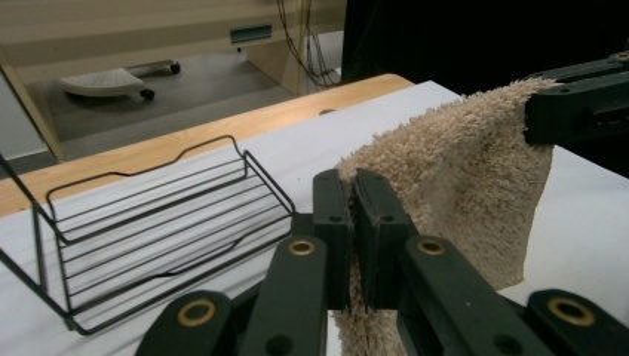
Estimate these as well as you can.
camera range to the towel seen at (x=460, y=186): 14.8 centimetres
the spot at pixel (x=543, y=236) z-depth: 37.7 centimetres
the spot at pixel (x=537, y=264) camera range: 34.6 centimetres
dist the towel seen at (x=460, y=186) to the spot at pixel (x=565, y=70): 7.1 centimetres
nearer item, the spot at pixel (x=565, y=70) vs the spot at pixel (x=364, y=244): the spot at pixel (x=364, y=244)
